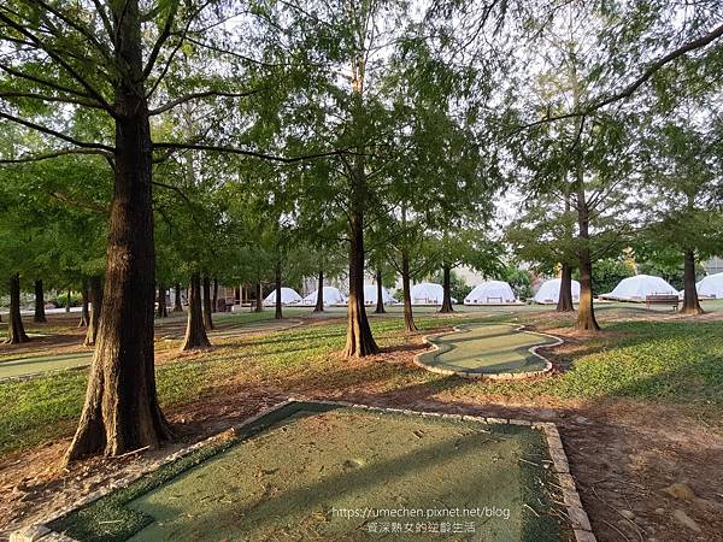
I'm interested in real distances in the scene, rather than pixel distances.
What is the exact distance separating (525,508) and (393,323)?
13.9 m

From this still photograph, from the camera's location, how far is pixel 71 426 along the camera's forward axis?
5.25m

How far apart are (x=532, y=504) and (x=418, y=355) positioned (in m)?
5.99

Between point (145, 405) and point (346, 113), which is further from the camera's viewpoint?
point (346, 113)

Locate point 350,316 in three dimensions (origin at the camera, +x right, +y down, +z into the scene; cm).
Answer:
(-28, 109, 927)

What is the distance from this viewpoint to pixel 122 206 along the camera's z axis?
4.24 m

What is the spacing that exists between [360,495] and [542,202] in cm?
1198

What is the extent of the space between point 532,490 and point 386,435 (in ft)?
5.32

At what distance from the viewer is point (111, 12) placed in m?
3.84

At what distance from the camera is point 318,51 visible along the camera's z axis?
4836 mm

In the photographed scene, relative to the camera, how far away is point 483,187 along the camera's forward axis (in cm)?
537

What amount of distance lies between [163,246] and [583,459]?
10346 mm

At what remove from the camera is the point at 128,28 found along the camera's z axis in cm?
398

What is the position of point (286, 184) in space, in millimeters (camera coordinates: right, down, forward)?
(-1325, -1515, 6773)

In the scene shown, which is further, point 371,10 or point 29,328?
point 29,328

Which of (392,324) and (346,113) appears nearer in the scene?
(346,113)

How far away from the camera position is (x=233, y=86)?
5.51m

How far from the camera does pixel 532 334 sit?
11.5 m

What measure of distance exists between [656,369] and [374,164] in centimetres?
618

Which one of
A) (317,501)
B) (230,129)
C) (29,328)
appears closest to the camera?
(317,501)

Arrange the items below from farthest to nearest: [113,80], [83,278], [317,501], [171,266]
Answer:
[83,278] → [171,266] → [113,80] → [317,501]

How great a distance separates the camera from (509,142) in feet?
15.9

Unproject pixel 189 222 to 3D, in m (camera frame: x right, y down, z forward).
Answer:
(-3.37, -0.96, 7.55)
